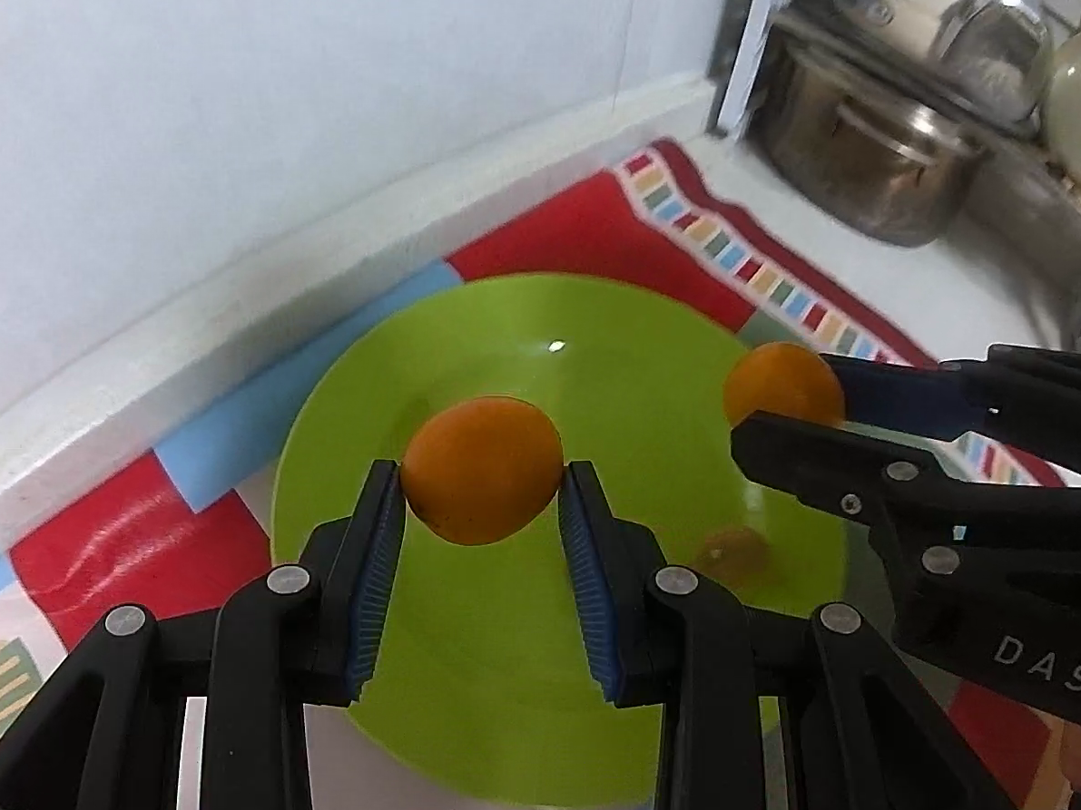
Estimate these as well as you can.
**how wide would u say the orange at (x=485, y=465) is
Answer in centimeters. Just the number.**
3.4

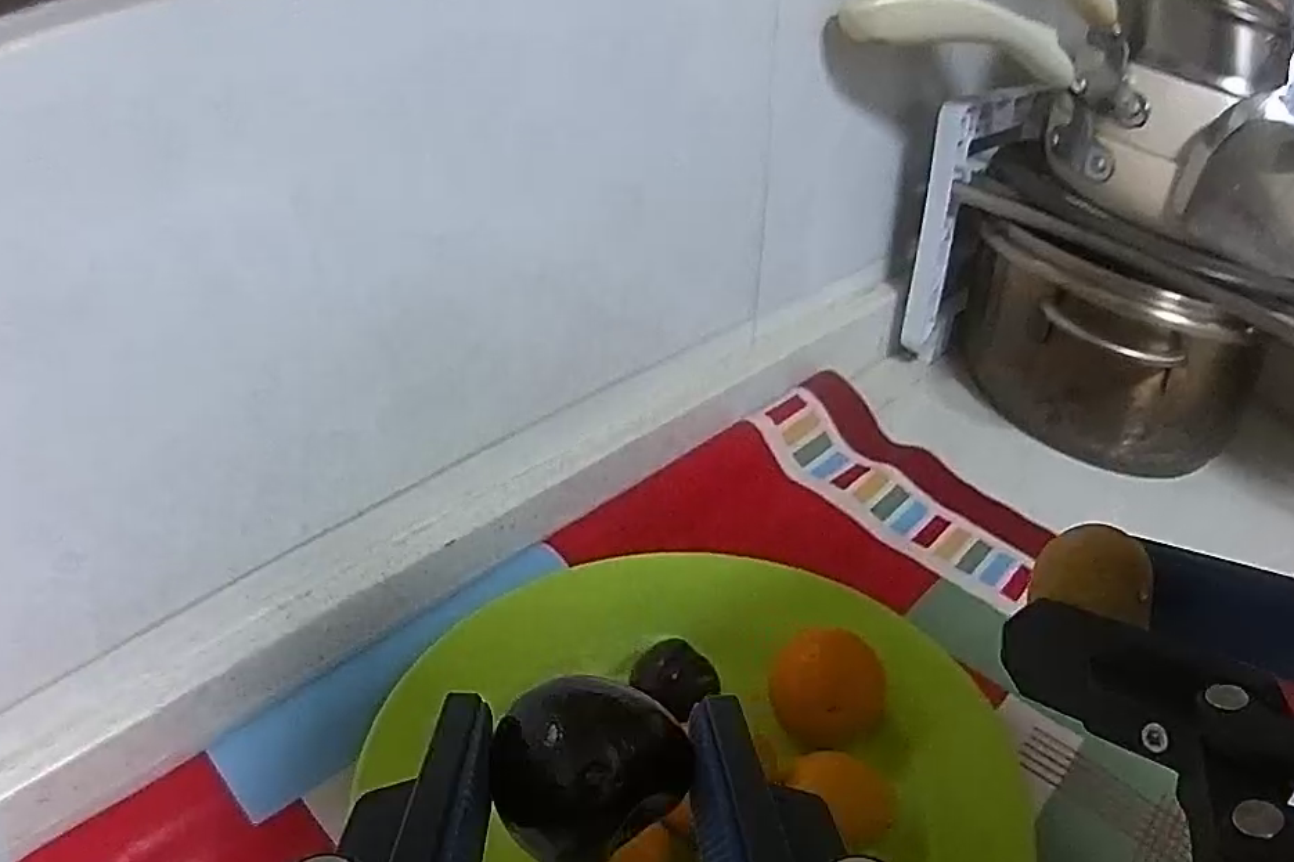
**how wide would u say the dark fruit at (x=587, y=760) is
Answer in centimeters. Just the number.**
2.7

